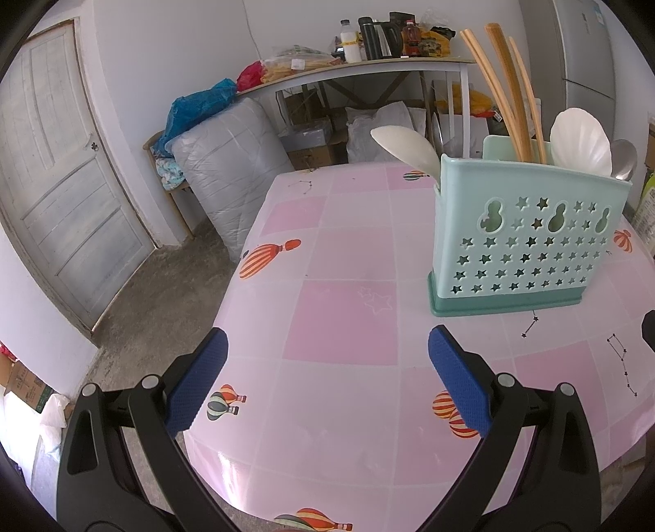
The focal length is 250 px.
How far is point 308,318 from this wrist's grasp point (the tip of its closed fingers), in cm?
10.5

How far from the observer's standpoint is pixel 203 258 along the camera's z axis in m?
1.238

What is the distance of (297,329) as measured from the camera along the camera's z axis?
22.5 centimetres

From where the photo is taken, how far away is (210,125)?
2.636 feet

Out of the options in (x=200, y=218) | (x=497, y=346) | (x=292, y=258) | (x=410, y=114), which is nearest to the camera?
(x=497, y=346)

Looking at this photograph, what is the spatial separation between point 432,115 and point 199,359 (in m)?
1.801

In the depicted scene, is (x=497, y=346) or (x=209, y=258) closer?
(x=497, y=346)

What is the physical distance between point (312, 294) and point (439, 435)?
0.177 meters

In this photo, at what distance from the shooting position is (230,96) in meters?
0.881

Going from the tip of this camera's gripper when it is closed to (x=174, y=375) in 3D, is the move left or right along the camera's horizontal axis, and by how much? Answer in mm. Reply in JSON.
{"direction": "left", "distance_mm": 50}

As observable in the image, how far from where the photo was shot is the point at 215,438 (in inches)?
6.00

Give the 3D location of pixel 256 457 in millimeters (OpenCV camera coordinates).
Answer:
(-54, 147, 138)

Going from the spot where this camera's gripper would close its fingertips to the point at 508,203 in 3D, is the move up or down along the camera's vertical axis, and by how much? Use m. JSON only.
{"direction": "up", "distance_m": 0.071}

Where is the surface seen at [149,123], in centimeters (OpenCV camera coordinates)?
(-103.9, -79.1, 101.5)

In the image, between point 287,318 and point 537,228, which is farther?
point 287,318

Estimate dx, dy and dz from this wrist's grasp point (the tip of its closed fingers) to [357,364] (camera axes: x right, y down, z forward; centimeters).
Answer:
(2.3, 4.8, 5.8)

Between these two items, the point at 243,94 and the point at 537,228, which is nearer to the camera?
the point at 537,228

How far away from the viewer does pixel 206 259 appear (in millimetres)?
1225

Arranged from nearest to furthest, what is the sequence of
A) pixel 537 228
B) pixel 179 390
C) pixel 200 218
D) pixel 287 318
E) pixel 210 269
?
pixel 179 390 < pixel 537 228 < pixel 287 318 < pixel 210 269 < pixel 200 218

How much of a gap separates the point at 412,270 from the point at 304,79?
1.005 meters

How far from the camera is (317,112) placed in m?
1.681

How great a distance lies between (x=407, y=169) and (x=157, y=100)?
1.528m

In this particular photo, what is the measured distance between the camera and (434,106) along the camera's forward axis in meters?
1.405

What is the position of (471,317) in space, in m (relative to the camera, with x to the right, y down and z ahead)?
(0.127, 0.051, 0.195)

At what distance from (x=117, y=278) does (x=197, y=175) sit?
3.268 feet

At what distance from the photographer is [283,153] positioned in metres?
1.003

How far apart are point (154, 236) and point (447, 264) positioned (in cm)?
176.3
